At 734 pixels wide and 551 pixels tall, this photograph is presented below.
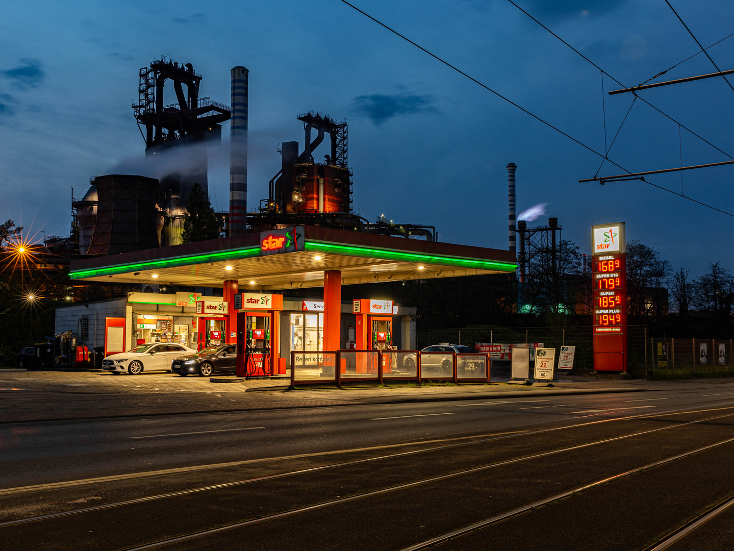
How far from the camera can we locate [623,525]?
19.8ft

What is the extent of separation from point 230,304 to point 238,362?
5.92 m

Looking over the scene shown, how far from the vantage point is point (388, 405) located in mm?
18969

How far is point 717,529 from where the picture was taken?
19.7 feet

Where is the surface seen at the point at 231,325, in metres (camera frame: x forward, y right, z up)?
(32.25, -6.83, -2.53)

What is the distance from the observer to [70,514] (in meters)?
6.18

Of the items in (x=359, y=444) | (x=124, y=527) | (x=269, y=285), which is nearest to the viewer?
(x=124, y=527)

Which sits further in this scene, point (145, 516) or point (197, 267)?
point (197, 267)

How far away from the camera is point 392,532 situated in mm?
5684

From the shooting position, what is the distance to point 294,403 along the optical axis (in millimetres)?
18469

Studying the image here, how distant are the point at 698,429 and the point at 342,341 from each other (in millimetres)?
30208

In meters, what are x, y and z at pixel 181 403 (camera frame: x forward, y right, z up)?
(17.94, -5.20, -3.58)

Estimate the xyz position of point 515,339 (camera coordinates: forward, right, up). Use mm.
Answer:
(43719, 10130, -4369)

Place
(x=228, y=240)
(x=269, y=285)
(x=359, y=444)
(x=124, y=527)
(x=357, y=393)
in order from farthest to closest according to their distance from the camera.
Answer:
1. (x=269, y=285)
2. (x=228, y=240)
3. (x=357, y=393)
4. (x=359, y=444)
5. (x=124, y=527)

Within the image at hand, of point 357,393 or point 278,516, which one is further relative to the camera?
point 357,393

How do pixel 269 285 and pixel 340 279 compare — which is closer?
pixel 340 279

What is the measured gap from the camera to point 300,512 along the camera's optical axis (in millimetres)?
6344

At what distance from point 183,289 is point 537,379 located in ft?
134

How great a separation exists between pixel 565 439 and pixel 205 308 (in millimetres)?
24196

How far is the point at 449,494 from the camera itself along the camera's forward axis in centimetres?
720

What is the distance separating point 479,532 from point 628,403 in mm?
16272

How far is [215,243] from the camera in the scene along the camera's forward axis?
26.9 m

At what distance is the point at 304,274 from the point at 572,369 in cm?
1642
